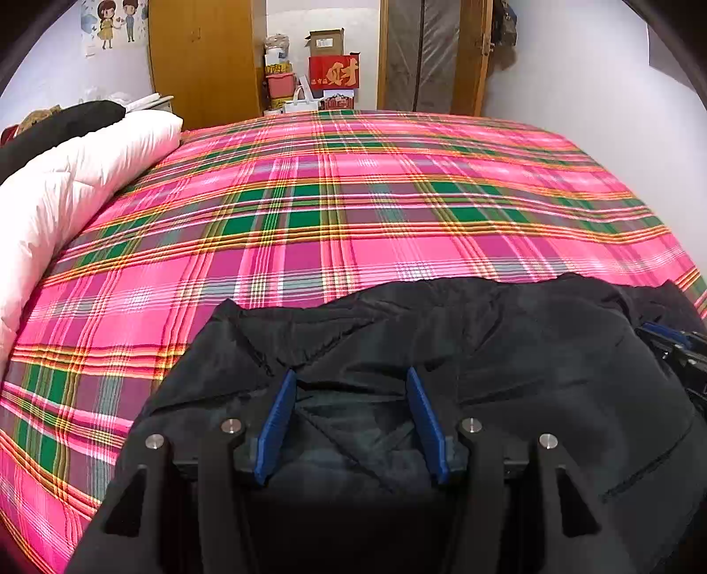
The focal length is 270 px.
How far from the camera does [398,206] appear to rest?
0.310 meters

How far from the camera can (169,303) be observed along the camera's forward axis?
21.0cm

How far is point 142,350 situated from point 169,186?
38.8 cm

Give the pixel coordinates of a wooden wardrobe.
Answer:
(203, 58)

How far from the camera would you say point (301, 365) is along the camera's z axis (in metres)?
0.142

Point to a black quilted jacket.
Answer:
(508, 353)

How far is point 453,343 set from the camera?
0.142 metres

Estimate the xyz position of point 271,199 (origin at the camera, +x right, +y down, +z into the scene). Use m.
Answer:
(-0.101, -0.133, 0.323)

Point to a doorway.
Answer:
(424,53)

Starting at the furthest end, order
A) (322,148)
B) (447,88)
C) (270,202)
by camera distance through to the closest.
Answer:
(447,88) → (322,148) → (270,202)

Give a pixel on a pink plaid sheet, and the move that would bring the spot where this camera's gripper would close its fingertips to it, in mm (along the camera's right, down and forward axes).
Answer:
(354, 230), offset (5, -110, 145)

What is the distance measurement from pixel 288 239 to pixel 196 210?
17.5 centimetres

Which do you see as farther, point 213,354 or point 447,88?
point 447,88

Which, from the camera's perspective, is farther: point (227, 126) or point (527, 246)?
point (227, 126)

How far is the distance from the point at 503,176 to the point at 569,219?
0.146 meters

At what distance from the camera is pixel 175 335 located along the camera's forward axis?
0.187 m

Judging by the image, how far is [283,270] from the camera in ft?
0.768

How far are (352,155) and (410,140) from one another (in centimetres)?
17.4

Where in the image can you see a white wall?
(575, 88)

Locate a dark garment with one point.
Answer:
[62,128]

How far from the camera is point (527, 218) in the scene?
0.308 meters

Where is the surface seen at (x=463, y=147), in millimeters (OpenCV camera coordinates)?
(253, -344, 492)

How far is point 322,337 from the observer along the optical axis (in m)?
0.150
